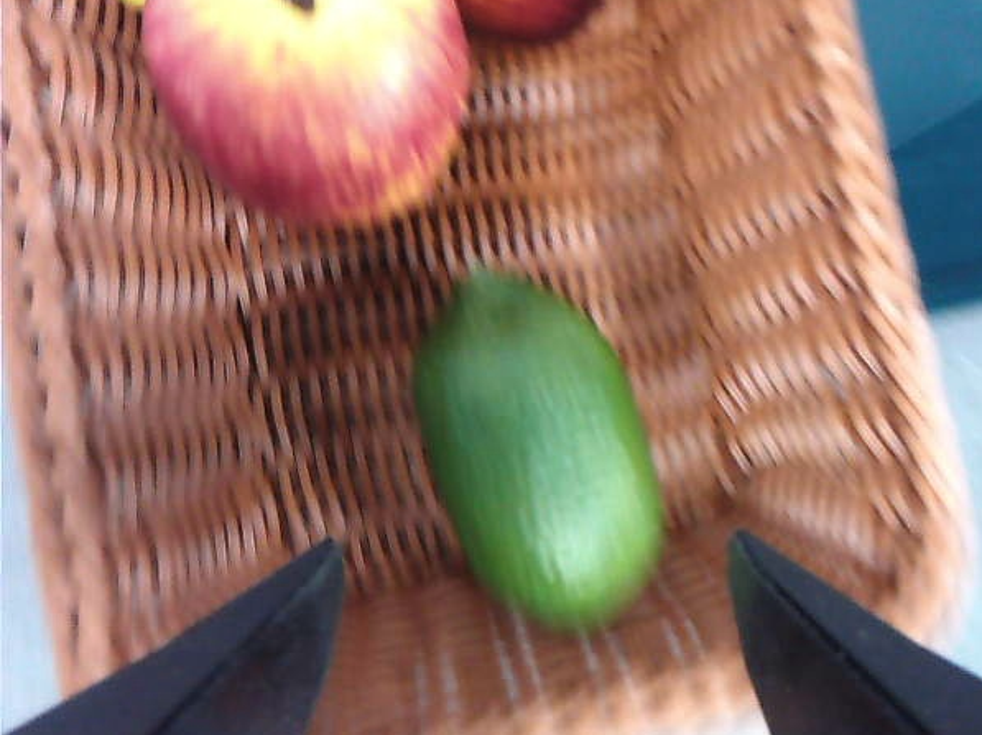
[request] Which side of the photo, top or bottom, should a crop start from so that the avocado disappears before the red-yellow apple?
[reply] bottom
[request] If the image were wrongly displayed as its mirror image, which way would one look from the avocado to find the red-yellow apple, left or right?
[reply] right
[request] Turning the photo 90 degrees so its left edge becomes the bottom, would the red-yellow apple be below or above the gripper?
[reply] below
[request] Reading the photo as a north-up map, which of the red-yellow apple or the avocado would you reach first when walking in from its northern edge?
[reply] the red-yellow apple
